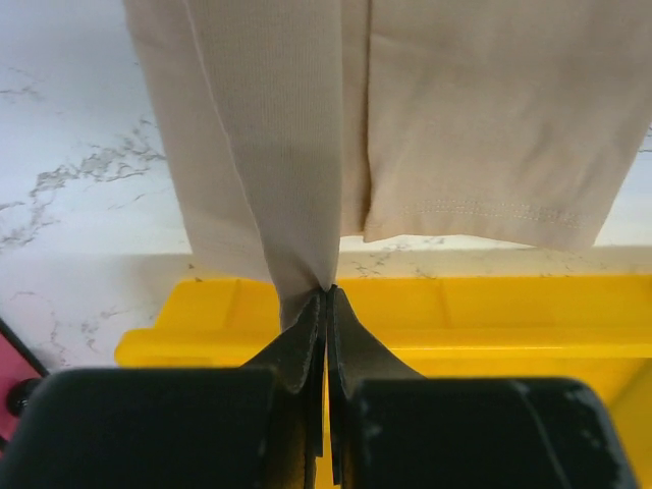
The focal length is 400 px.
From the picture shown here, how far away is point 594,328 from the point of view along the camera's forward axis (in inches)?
7.88

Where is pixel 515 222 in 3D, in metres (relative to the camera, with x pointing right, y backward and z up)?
(0.099, -0.214, 0.013)

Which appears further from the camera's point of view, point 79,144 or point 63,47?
point 79,144

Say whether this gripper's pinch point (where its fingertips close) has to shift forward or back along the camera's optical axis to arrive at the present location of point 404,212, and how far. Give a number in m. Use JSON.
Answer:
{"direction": "forward", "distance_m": 0.064}

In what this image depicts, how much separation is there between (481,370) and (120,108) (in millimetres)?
284

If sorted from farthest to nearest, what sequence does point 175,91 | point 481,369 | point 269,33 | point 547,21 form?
point 481,369 > point 175,91 > point 547,21 > point 269,33

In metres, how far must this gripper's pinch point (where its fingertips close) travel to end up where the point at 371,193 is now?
0.078

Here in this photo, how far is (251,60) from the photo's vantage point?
0.121 metres

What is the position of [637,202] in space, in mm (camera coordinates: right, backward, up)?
(163, -210, 24)

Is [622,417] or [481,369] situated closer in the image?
[481,369]

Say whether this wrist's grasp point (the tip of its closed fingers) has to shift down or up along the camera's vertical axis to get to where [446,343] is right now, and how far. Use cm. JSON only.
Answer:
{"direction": "down", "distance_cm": 3.0}

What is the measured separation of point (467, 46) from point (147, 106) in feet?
0.478

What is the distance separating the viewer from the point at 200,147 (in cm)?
19.1

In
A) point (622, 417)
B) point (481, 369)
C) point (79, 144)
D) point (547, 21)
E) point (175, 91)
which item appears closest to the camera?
point (547, 21)

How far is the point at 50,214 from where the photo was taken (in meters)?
0.234

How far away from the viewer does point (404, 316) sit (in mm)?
225

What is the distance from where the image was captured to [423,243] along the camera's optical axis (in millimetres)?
236

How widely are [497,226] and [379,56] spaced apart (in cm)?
11.0

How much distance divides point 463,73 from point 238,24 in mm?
97

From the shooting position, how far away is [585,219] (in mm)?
210

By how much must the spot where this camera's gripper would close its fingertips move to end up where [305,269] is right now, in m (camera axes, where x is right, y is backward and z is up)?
(-0.008, -0.002, 0.010)

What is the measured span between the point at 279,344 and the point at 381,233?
0.140m

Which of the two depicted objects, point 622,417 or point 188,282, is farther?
point 622,417

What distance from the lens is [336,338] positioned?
0.096 m

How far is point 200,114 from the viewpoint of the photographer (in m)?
0.181

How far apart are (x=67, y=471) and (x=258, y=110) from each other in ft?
0.380

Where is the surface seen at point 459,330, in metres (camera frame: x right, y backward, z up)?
(0.066, -0.205, -0.043)
